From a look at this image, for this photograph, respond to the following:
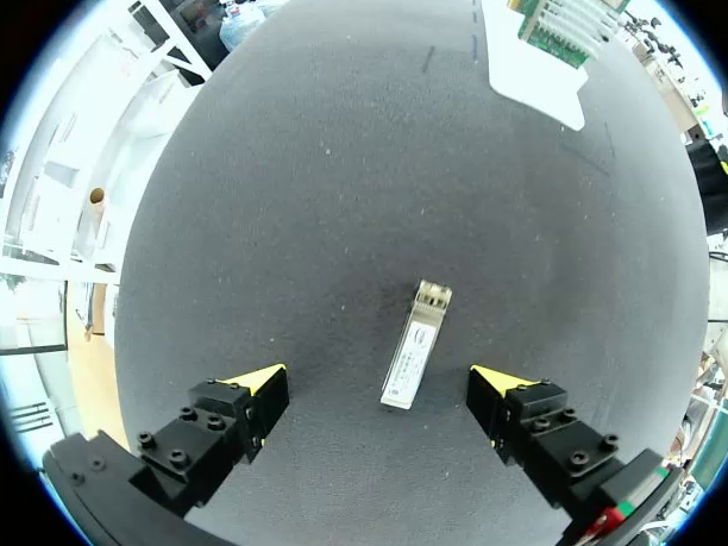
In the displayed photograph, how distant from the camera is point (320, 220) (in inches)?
4.55

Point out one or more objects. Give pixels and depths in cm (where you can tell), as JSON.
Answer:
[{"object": "holder", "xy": [532, 70]}, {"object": "optical module", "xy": [415, 359], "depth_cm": 9.9}]

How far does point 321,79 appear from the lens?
12.7 centimetres

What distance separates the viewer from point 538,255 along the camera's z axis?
0.106m

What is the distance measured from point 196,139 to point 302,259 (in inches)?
5.04

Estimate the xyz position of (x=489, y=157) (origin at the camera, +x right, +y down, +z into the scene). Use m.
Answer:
(0.067, -0.063, 0.113)

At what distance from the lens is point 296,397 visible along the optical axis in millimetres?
108

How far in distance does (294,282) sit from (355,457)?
93 millimetres

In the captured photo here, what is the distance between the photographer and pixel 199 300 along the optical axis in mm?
116

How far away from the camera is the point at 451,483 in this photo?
96mm

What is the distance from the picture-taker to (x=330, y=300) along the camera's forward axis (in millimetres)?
111

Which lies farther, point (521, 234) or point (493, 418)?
point (521, 234)

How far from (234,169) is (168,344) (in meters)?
0.113

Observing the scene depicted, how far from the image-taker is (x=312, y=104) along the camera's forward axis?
12.4 centimetres

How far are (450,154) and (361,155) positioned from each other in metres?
0.046

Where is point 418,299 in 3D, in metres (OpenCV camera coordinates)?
(0.022, 0.011, 0.101)

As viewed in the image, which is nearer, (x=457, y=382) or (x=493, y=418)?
(x=493, y=418)
